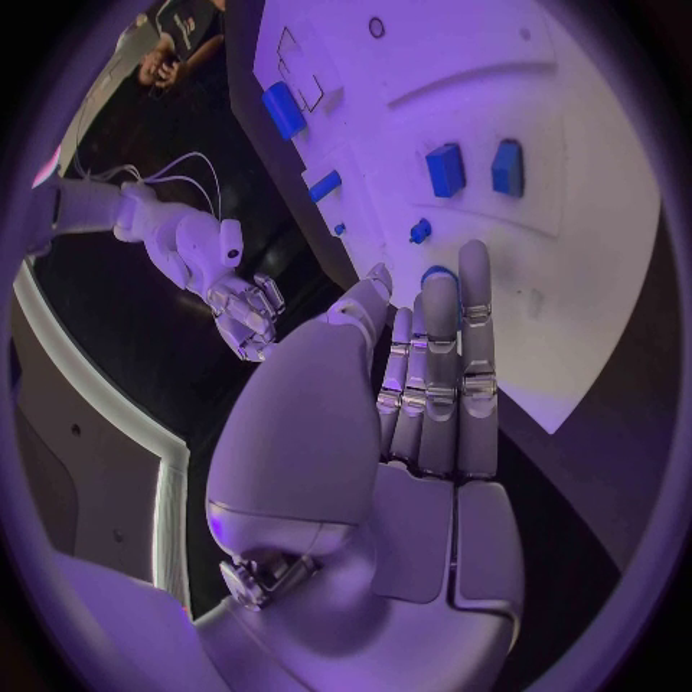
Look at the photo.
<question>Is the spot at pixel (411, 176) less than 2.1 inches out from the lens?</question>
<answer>No</answer>
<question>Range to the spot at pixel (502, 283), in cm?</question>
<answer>~11.3 centimetres</answer>
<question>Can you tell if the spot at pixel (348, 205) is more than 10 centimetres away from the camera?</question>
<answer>Yes</answer>
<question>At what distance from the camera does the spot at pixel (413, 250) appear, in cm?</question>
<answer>~19.2 centimetres</answer>
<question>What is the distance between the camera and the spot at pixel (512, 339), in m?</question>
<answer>~0.132 metres</answer>
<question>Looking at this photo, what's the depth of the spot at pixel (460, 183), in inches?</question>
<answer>~3.4 inches</answer>
